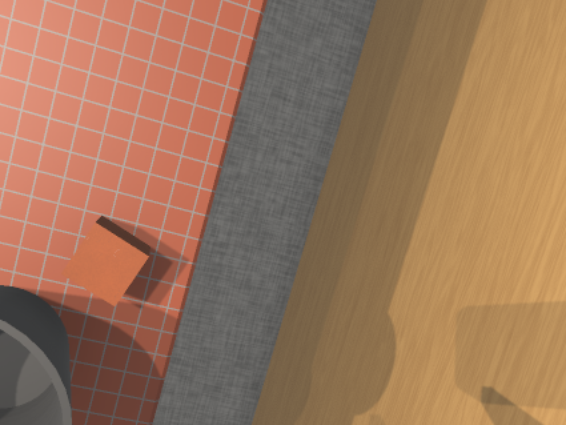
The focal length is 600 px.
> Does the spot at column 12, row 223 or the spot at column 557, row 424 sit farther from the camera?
the spot at column 557, row 424
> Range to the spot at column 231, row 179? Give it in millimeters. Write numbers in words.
one thousand eighty-six millimetres
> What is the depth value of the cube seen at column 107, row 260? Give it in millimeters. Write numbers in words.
two hundred fifty-four millimetres
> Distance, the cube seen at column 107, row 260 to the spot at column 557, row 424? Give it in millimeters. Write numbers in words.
three hundred eighteen millimetres
